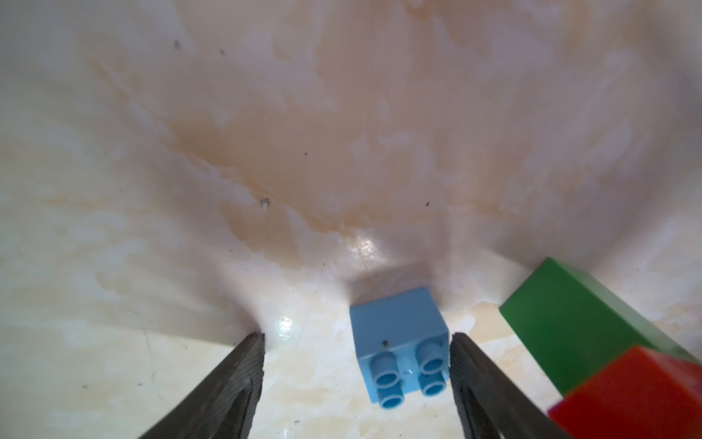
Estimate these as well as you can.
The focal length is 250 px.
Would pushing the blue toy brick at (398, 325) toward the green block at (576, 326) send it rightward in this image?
yes
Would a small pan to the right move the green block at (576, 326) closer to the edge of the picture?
no
